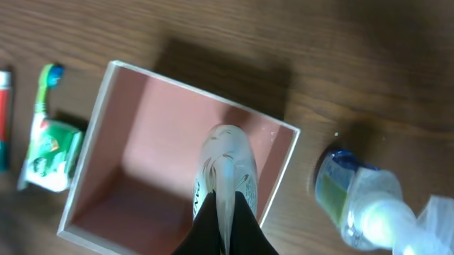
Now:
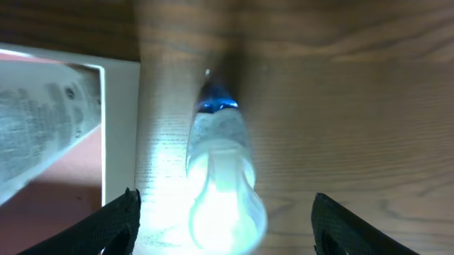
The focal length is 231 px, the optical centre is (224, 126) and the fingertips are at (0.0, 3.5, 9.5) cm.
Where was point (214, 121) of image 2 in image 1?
[377, 177]
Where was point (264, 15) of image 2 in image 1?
[393, 100]
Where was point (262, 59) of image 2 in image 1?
[383, 133]
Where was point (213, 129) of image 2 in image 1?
[376, 182]
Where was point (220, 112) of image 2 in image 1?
[381, 171]
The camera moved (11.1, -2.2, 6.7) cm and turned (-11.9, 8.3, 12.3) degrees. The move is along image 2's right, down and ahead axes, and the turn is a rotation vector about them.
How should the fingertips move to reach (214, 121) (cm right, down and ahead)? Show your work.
Same point in image 1: (377, 177)
Lens distortion: small
Corrected for the turn = (377, 177) rotated by (11.9, -8.3, -12.3) degrees = (333, 99)
Disparity in x = 333 − 214 = 119 px
Pixels from centre = 333 − 224 = 109 px
Depth = (focal length × move right − pixels from centre × move ahead) / disparity = (231 × 11.1 − 109 × 6.7) / 119 = (2564.1 − 730.3) / 119 = 1833.8 / 119 = 15.4 cm
Right of the camera = (x − centre x) × depth / focal length = (214 − 224) × 15.4 / 231 = -0.7 cm
Down from the camera = (y − centre y) × depth / focal length = (121 − 126) × 15.4 / 231 = -0.3 cm
Offset = (right, down, depth) − fingertips = (-0.7, -0.3, 15.4) − (0.0, 3.5, 9.5) = (-0.7, -3.8, 5.9) cm
Between the fingers? no
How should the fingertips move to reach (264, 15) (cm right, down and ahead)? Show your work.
Same point in image 1: (393, 100)
Lens distortion: small
Corrected for the turn = (393, 100) rotated by (11.9, -8.3, -12.3) degrees = (341, 23)
Disparity in x = 341 − 264 = 77 px
Pixels from centre = 341 − 224 = 117 px
Depth = (focal length × move right − pixels from centre × move ahead) / disparity = (231 × 11.1 − 117 × 6.7) / 77 = (2564.1 − 783.9) / 77 = 1780.2 / 77 = 23.1 cm
Right of the camera = (x − centre x) × depth / focal length = (264 − 224) × 23.1 / 231 = 4.0 cm
Down from the camera = (y − centre y) × depth / focal length = (15 − 126) × 23.1 / 231 = -11.1 cm
Offset = (right, down, depth) − fingertips = (4.0, -11.1, 23.1) − (0.0, 3.5, 9.5) = (4.0, -14.6, 13.6) cm
Between the fingers? no
